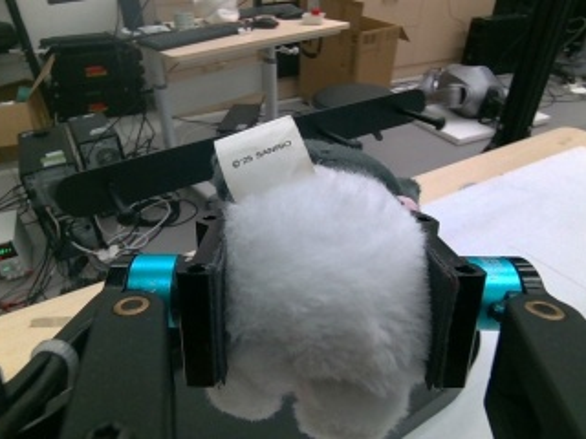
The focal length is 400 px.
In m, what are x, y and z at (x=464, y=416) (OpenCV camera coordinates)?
(0.124, 0.143, 0.293)

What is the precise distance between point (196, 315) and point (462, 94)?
2.552 metres

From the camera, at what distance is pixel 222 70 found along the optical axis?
1846 millimetres

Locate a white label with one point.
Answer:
(264,158)

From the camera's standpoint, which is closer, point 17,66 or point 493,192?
point 493,192

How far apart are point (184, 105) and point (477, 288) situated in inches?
74.09

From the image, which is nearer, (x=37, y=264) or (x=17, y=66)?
(x=37, y=264)

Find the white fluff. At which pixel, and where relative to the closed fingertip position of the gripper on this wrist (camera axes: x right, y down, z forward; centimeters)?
(317, 293), offset (0.0, 0.7, -3.7)

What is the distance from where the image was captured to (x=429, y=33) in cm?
305.0

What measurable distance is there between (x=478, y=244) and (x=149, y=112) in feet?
8.435

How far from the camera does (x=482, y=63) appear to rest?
307.3 cm

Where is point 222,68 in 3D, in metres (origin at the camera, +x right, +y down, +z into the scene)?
(-0.331, -0.707, 1.842)

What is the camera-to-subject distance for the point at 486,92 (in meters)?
2.285

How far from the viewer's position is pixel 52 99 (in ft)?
7.564

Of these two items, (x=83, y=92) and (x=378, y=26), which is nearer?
(x=378, y=26)

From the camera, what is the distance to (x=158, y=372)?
2.07 inches

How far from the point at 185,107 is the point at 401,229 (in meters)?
1.875

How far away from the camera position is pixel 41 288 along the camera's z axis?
1288 mm

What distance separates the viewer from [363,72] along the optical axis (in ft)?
7.240
